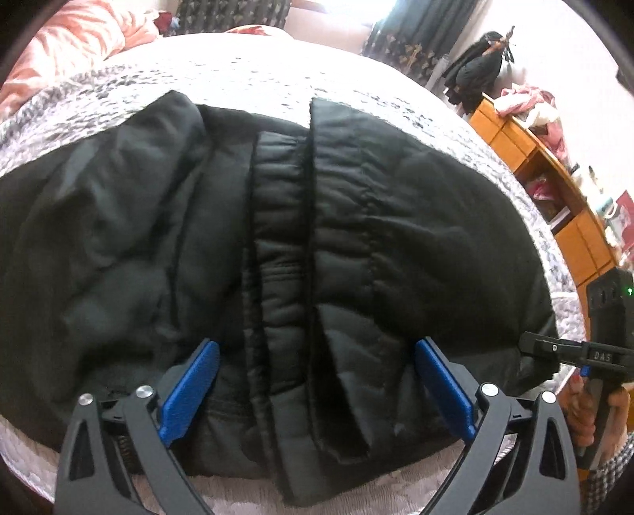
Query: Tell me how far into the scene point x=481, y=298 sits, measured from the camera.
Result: Roughly 4.6 inches from the viewpoint.
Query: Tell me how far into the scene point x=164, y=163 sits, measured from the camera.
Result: Roughly 5.0 inches from the viewpoint.
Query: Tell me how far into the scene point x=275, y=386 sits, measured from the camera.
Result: Roughly 3.7 inches from the viewpoint.
